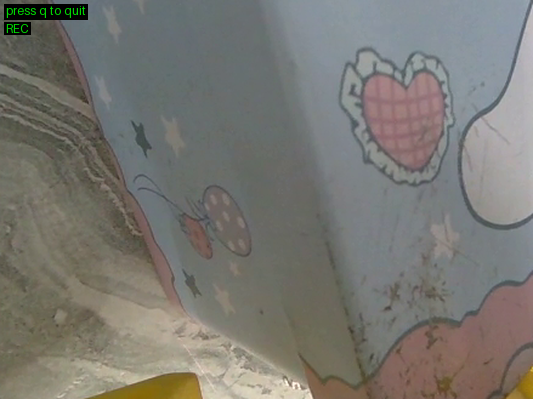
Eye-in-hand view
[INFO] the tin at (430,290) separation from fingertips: 1.4 inches
